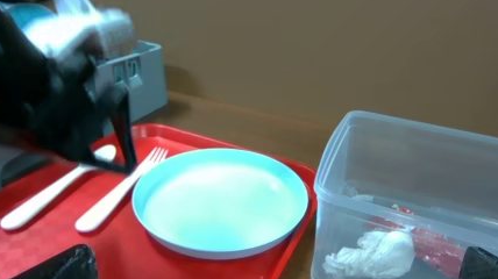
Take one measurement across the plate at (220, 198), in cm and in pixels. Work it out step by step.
True size ≈ 17.8 cm
Edge pixels: (133, 204), (307, 204)
Apparent size = 307 − 133 = 174 px
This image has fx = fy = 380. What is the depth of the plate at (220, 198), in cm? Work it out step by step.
Depth = focal length × true size ÷ apparent size = 380 × 17.8 ÷ 174 = 38.9 cm
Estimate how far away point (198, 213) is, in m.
0.39
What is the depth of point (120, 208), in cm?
38.9
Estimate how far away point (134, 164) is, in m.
0.30
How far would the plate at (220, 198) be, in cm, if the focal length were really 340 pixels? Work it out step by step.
Depth = focal length × true size ÷ apparent size = 340 × 17.8 ÷ 174 = 34.8 cm
